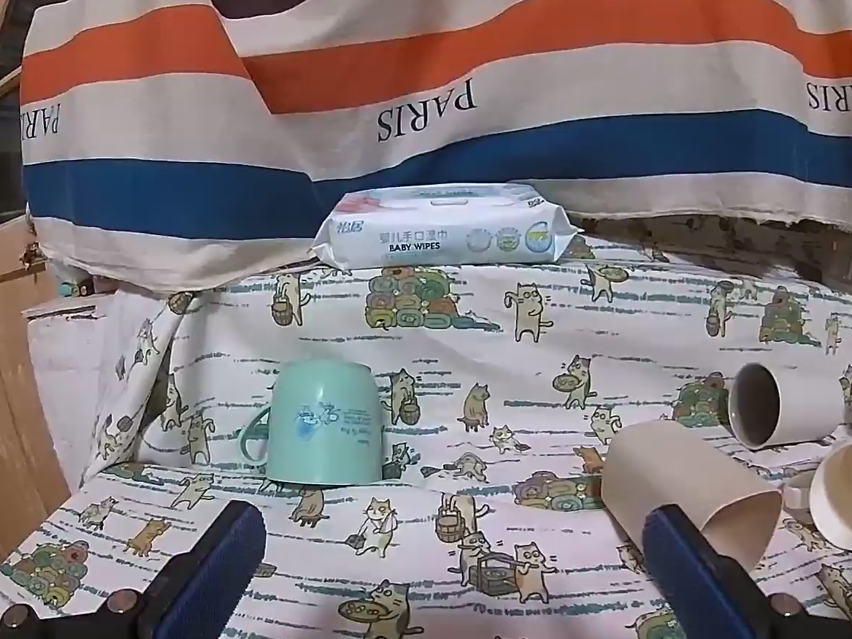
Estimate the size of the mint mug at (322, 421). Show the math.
Actual span ≈ 8.8 cm
Opposite edges: (268, 417), (385, 427)
Span in pixels = √((385 − 268)² + (427 − 417)²) = 117 px
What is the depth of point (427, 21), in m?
0.337
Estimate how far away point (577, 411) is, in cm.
40.6
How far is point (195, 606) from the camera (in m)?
0.068
